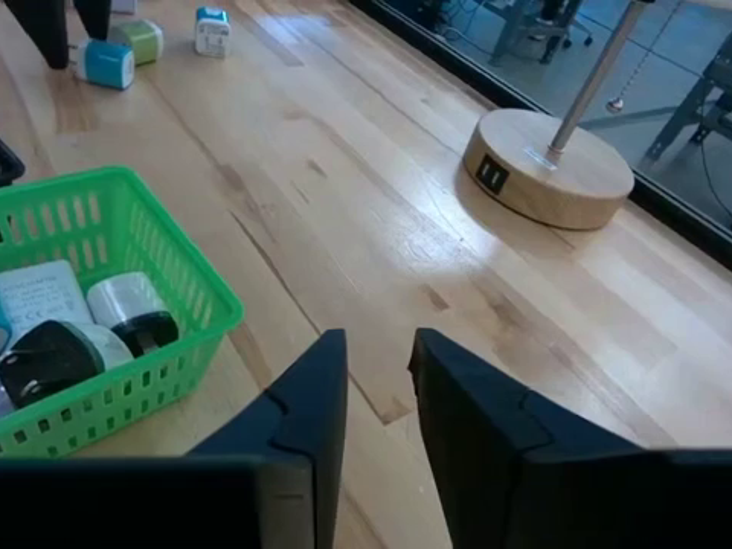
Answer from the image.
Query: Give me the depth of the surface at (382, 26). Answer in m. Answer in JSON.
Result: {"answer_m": 0.664}
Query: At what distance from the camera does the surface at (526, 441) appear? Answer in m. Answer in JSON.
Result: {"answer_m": 0.062}
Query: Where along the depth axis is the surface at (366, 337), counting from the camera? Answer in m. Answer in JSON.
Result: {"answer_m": 0.275}
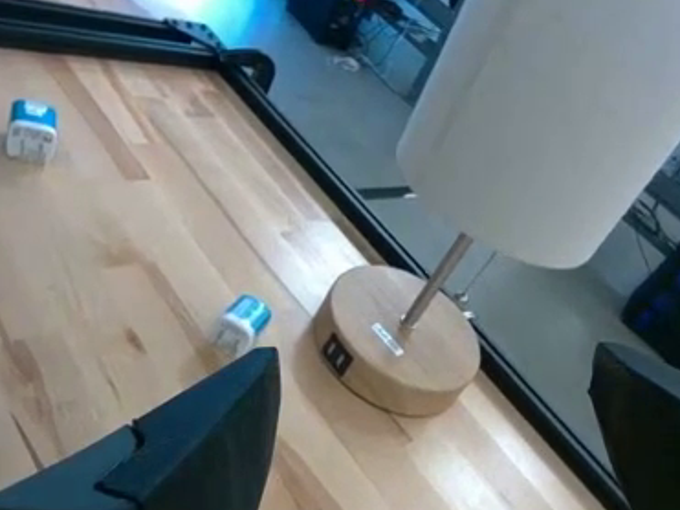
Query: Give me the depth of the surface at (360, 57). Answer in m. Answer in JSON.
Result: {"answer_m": 3.703}
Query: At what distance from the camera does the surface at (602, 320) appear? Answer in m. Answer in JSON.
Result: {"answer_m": 2.679}
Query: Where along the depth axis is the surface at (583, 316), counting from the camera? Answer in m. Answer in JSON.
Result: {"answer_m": 2.617}
